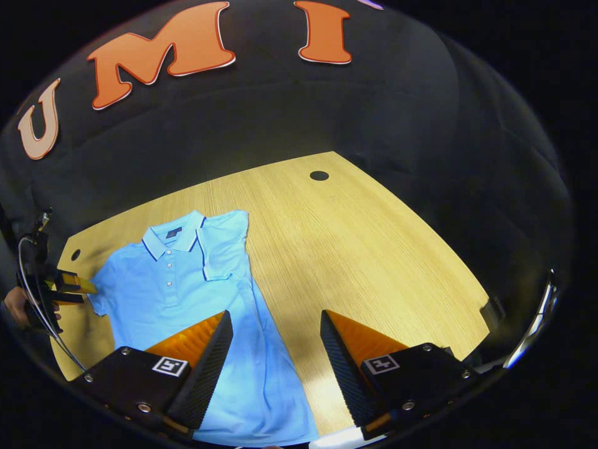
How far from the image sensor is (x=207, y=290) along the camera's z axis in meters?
0.287

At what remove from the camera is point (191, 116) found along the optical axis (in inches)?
14.06

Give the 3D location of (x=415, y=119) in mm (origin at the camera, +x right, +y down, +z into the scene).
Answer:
(404, -393, 492)

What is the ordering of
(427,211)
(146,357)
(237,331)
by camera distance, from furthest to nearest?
(427,211) > (237,331) > (146,357)

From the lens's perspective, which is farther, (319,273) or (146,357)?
(319,273)

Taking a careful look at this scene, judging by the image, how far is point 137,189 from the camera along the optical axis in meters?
0.437

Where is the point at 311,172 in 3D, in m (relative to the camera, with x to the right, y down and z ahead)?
(0.040, -0.169, 0.556)

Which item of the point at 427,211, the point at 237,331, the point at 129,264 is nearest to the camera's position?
the point at 237,331

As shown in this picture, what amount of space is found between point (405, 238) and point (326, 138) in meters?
0.408

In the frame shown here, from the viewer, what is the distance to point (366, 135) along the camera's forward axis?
59.1 centimetres

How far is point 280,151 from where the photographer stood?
566mm

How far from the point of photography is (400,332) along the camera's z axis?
231mm

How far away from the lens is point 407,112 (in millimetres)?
495

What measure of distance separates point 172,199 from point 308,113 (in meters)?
0.477

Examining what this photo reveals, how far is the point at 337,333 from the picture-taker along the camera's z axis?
105 mm

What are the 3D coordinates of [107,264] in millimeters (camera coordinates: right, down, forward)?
(-460, 108, 304)

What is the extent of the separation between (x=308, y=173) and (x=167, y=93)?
0.451 m

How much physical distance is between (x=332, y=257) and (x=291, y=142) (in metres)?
0.402

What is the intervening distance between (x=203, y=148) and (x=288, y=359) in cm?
54.9

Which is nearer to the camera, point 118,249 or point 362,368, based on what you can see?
point 362,368

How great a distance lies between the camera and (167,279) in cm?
29.4

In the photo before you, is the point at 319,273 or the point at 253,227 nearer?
the point at 319,273
